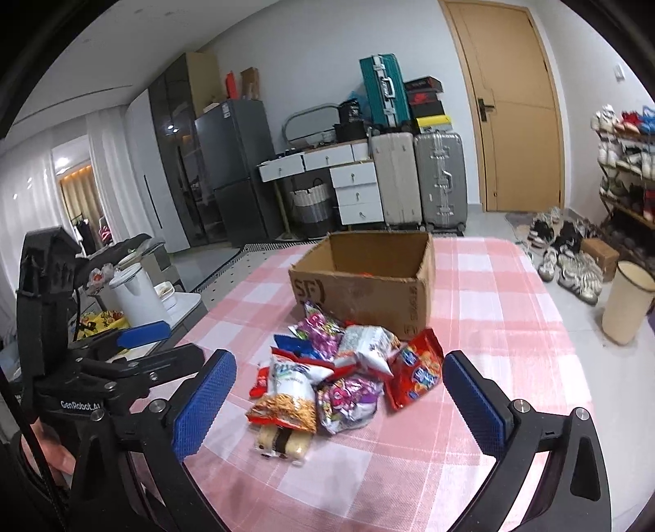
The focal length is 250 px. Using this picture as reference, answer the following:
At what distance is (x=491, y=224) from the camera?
2311 mm

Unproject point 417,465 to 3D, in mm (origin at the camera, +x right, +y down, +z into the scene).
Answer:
(90, 207, 216)

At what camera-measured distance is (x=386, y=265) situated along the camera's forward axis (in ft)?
1.745

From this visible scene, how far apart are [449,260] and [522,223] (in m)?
2.420

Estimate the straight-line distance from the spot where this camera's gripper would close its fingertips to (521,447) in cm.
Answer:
10.0

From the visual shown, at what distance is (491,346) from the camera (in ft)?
1.097

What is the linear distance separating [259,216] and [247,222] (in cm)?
19.8

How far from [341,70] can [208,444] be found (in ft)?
10.423

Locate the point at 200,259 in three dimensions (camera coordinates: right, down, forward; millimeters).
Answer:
(-1814, -292, 3001)

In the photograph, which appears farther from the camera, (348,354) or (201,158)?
(201,158)

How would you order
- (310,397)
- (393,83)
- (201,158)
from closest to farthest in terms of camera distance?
(310,397) < (393,83) < (201,158)

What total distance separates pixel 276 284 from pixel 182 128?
3118 mm

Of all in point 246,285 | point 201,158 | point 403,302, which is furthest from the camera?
point 201,158

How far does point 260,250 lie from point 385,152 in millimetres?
1708

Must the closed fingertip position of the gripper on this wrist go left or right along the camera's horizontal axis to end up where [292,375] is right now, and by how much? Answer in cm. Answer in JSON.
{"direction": "left", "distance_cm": 5.4}

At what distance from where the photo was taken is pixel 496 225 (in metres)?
2.253

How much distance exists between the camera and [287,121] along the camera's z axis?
2485mm

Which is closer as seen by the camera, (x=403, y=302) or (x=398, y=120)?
(x=403, y=302)

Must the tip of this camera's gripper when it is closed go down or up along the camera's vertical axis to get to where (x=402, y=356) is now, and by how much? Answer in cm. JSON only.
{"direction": "down", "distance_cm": 5.8}

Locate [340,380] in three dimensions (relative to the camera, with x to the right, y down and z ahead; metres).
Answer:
(0.005, 0.121, 0.291)

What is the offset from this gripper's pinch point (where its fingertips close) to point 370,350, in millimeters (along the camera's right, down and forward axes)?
(43, 54, 189)

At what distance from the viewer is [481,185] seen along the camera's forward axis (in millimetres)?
2475

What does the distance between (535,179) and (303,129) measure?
284.1cm

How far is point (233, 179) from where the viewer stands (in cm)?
248.4

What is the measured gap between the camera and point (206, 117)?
2109mm

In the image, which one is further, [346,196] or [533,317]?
[346,196]

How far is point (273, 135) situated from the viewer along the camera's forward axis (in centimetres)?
265.8
